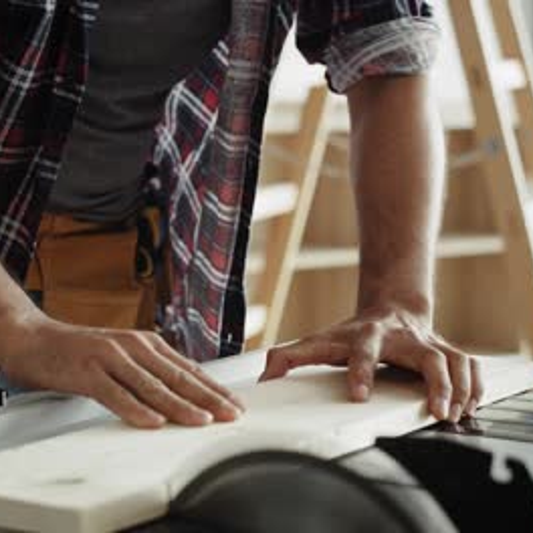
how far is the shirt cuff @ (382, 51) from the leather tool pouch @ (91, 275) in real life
0.34 metres
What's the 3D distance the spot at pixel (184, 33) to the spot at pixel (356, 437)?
0.54 metres
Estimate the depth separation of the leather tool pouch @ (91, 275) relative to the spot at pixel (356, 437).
0.52 metres
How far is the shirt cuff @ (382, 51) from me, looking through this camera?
1.77 metres
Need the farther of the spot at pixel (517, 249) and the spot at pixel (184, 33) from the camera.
the spot at pixel (517, 249)
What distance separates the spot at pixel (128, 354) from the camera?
1.39 metres
